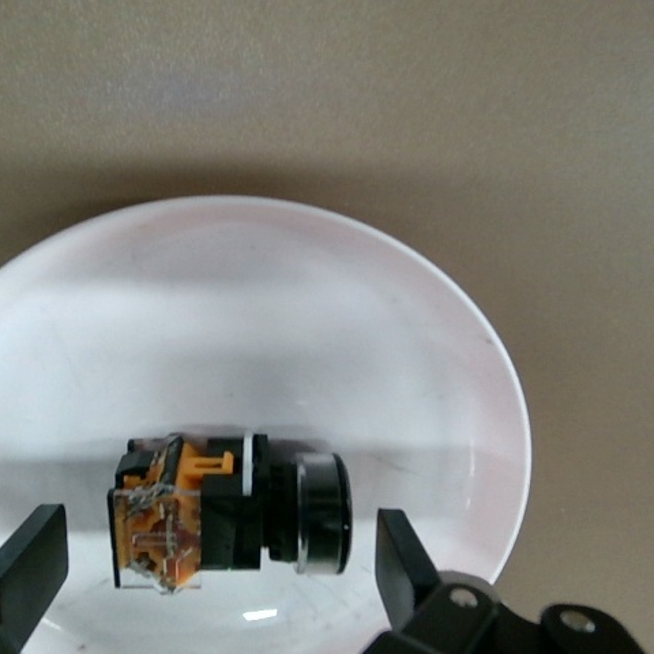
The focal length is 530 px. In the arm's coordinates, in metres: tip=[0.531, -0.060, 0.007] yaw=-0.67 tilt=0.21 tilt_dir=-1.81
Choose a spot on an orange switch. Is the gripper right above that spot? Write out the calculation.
Orange switch: at (228, 514)
Going straight down, the gripper lands at: (226, 521)
Offset right in the picture ≈ 0.000 m
Offset up in the picture ≈ 0.016 m
Picture right, in the arm's axes = (cos(yaw), sin(yaw)) = (cos(-0.67), sin(-0.67)) = (0.784, -0.621)
Picture up, in the arm's axes = (-sin(yaw), cos(yaw)) = (0.621, 0.784)
Move = offset right · picture right + offset up · picture up = 0.000 · (0.784, -0.621) + 0.016 · (0.621, 0.784) = (0.010, 0.013) m
Target = tip + move = (0.531, -0.060) + (0.010, 0.013) = (0.541, -0.047) m
Length of the move = √(0.010² + 0.013²) = 0.016 m
Lined up (within 0.02 m)? 0.016 < 0.02, so yes
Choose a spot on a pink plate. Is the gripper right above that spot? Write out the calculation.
Pink plate: at (66, 369)
Going straight down, the gripper lands at: (226, 521)
Offset right in the picture ≈ -0.045 m
Offset up in the picture ≈ 0.049 m
Picture right, in the arm's axes = (cos(yaw), sin(yaw)) = (cos(-0.67), sin(-0.67)) = (0.784, -0.621)
Picture up, in the arm's axes = (-sin(yaw), cos(yaw)) = (0.621, 0.784)
Move = offset right · picture right + offset up · picture up = -0.045 · (0.784, -0.621) + 0.049 · (0.621, 0.784) = (-0.005, 0.066) m
Target = tip + move = (0.531, -0.060) + (-0.005, 0.066) = (0.526, 0.006) m
Length of the move = √((-0.005)² + 0.066²) = 0.066 m
Lined up (within 0.02 m)? 0.066 ≥ 0.02, so no
